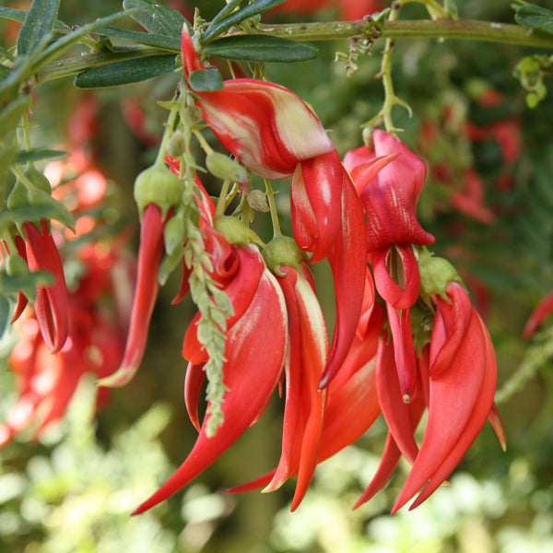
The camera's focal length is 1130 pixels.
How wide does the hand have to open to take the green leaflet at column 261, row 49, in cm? Around 0.6 cm across.
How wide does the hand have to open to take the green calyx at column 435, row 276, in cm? Around 0.9 cm across.
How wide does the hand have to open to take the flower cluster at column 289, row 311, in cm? Around 7.3 cm across.
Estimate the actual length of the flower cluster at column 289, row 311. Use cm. Roughly 11.0 cm.
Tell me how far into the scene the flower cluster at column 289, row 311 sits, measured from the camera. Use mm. Around 238 mm.
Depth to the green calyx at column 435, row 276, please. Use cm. It's roughly 26.0 cm from the lens.
